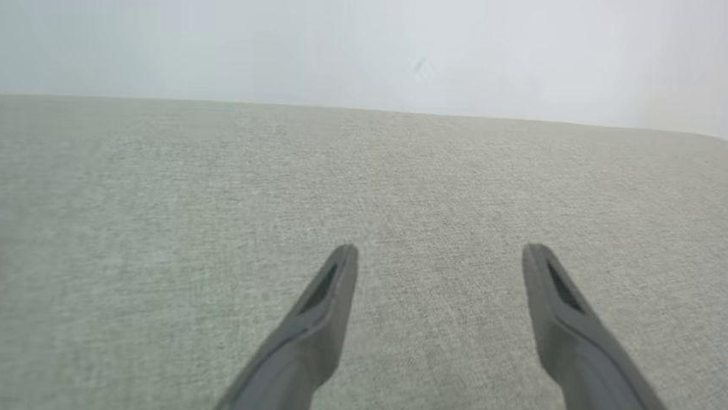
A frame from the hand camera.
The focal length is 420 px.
**depth of the spot at pixel (289, 178)
a) 10.2 cm
b) 44.3 cm
c) 21.2 cm**
c) 21.2 cm

**What's the z-distance of the spot at pixel (134, 27) from the camera?
a) 24.2 cm
b) 14.4 cm
c) 40.7 cm
d) 68.5 cm**
c) 40.7 cm

**i need the depth for the spot at pixel (697, 354)
a) 14.5 cm
b) 108.3 cm
c) 28.4 cm
d) 55.4 cm**
a) 14.5 cm

**From the spot at pixel (289, 178), how far is the spot at pixel (697, 354)?
a) 11.9 cm
b) 19.6 cm
c) 7.2 cm**
b) 19.6 cm

**What distance separates the spot at pixel (192, 179) from the camera?
a) 9.6 cm
b) 41.4 cm
c) 20.0 cm
d) 4.7 cm**
c) 20.0 cm

**How much distance lies between the spot at pixel (192, 179) and the spot at pixel (590, 278), point to point?
a) 9.7 cm
b) 5.2 cm
c) 34.8 cm
d) 18.4 cm**
d) 18.4 cm

